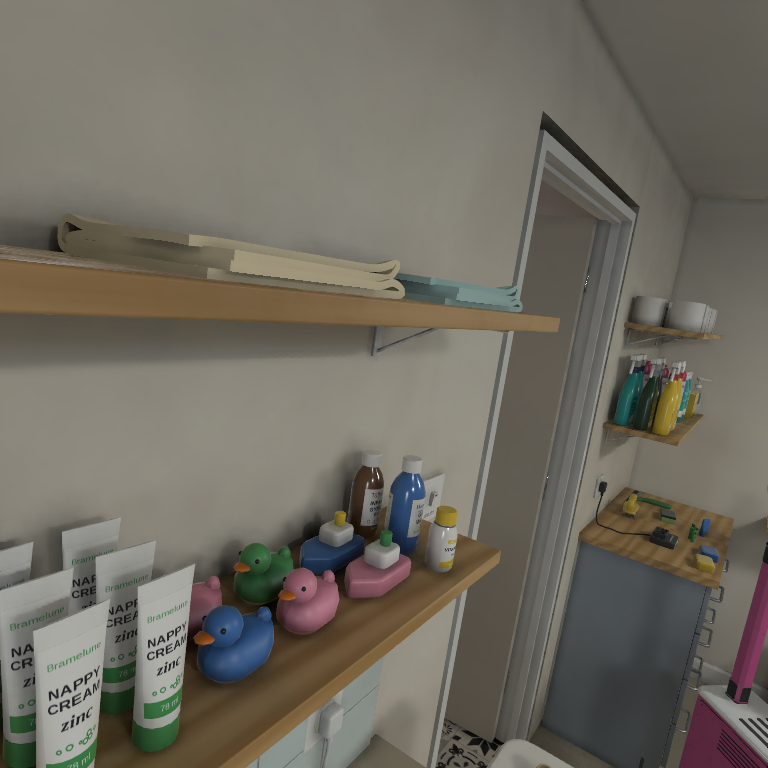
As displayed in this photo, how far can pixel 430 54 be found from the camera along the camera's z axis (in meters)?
0.760

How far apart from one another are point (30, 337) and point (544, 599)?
6.729 ft

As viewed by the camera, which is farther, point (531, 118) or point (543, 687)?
point (543, 687)

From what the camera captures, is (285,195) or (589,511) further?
(589,511)

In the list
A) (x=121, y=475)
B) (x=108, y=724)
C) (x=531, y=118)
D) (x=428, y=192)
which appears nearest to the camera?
(x=108, y=724)

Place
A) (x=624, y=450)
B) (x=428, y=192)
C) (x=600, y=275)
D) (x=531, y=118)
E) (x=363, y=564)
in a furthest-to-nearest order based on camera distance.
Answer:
(x=624, y=450)
(x=600, y=275)
(x=531, y=118)
(x=428, y=192)
(x=363, y=564)

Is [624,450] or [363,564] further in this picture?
[624,450]

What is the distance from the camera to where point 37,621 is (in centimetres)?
37.4

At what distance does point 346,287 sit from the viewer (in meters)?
0.412

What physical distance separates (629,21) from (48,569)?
4.616ft

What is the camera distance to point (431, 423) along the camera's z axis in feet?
3.245

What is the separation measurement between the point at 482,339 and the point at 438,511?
18.02 inches

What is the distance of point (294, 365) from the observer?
67.1 centimetres

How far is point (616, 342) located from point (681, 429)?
1.657 feet

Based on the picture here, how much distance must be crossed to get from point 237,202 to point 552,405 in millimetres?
1626

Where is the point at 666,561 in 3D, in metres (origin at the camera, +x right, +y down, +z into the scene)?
(1.017, 0.639, 2.041)

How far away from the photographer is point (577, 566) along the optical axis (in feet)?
7.266

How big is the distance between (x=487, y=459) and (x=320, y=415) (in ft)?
2.001

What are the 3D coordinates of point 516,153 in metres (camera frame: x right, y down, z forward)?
(0.242, -0.422, 1.037)

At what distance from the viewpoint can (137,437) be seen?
1.703 ft

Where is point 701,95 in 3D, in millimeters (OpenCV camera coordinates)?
(846, -769, 1511)

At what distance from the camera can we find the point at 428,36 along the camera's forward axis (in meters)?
0.748

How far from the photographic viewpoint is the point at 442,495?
1090 millimetres
